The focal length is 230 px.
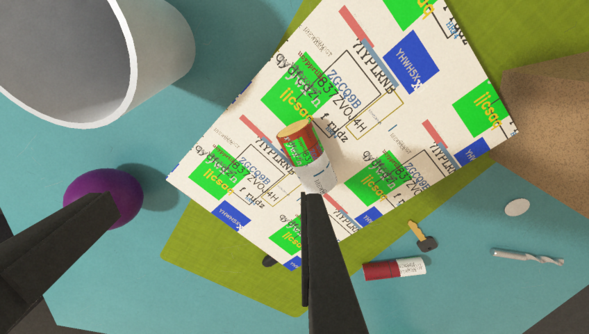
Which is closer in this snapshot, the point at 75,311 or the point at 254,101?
the point at 254,101

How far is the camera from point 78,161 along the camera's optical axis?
8.88 inches

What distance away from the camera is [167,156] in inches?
8.57

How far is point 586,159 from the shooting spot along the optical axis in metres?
0.124

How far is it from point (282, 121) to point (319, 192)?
2.26 inches

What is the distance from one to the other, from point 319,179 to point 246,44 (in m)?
0.113

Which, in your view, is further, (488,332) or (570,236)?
(488,332)

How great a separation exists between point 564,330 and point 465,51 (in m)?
2.303

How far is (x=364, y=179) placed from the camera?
18.5 centimetres

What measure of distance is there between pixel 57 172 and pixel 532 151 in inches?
16.19

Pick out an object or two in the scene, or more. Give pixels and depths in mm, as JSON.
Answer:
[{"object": "book", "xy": [365, 113], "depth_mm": 160}, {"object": "key", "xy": [423, 241], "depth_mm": 246}, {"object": "battery", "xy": [308, 156], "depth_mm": 150}, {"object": "coin", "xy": [516, 207], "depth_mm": 222}, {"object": "ball", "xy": [112, 182], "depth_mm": 194}, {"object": "cup", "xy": [90, 56], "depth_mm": 147}]

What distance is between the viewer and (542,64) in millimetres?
159

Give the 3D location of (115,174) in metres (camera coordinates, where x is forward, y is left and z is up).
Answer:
(0.202, 0.158, -0.006)

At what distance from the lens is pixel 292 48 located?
0.144 meters

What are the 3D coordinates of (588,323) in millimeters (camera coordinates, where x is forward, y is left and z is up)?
(1378, -1771, -943)

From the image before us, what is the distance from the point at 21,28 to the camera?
11.5 centimetres

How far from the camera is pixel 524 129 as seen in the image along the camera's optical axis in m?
0.159

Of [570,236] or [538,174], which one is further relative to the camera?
[570,236]
